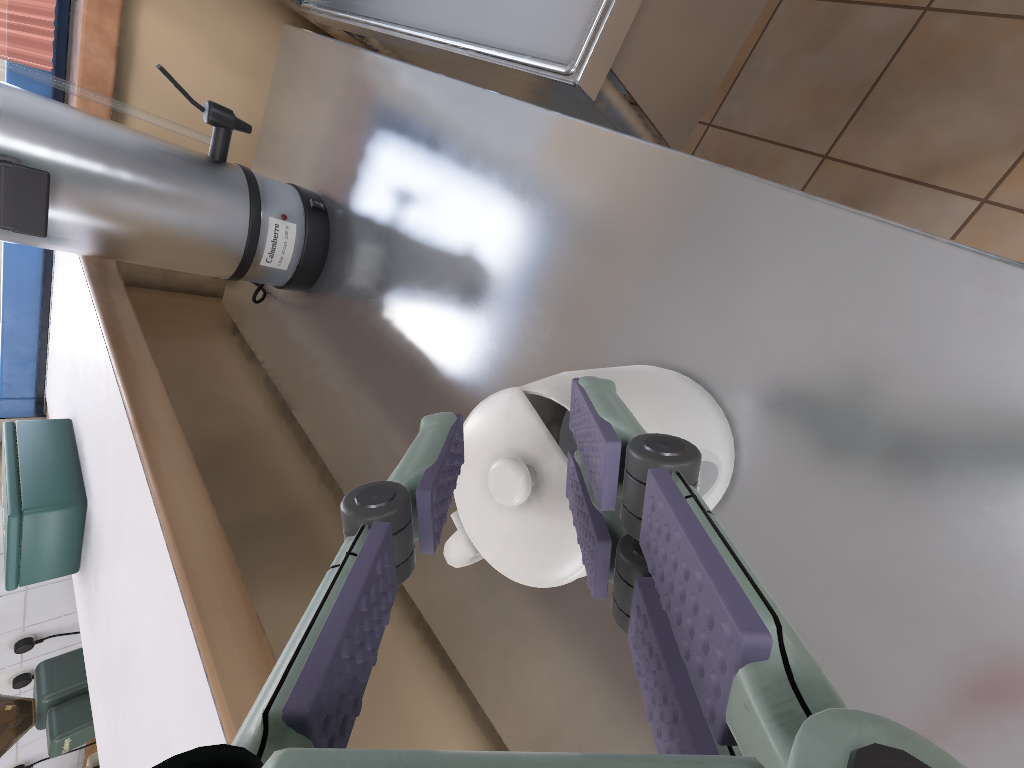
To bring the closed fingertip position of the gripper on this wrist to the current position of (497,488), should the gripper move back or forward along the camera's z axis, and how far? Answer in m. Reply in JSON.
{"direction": "forward", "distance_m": 0.078}

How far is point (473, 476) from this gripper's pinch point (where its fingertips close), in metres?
0.121

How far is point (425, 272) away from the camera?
557 millimetres

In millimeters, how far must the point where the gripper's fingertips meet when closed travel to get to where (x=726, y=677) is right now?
82

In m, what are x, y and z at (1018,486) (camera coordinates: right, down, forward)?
(0.286, 0.058, 0.240)

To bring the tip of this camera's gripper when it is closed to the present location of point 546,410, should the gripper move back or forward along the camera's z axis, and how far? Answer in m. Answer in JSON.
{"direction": "forward", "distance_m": 0.220}

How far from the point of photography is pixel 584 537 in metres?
0.114

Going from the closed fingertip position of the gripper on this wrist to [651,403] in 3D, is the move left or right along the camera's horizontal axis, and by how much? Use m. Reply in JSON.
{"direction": "right", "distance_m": 0.082}

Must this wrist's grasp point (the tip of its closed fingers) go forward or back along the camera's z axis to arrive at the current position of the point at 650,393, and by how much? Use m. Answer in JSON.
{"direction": "forward", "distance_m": 0.136}

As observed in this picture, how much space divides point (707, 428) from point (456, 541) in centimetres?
18.5

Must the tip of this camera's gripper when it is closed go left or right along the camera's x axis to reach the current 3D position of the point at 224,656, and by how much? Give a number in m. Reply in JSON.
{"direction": "left", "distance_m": 0.201}

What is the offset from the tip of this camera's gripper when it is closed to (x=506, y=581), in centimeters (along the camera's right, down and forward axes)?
(-0.7, 19.5, 34.4)

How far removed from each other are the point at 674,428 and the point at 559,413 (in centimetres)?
13.1

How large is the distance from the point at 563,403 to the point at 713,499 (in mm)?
162

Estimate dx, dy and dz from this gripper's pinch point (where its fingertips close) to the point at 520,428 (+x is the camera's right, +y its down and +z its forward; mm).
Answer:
(3, -1, 96)

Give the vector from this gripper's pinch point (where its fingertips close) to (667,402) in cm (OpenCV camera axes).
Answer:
(9.7, -1.2, 14.0)

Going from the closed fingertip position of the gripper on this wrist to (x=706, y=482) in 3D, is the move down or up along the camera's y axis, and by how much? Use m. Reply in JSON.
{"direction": "down", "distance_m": 0.040}

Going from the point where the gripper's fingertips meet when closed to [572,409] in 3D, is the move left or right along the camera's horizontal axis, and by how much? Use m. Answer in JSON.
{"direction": "right", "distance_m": 0.018}

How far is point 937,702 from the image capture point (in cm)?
26.0

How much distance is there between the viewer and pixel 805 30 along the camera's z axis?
1.000 m
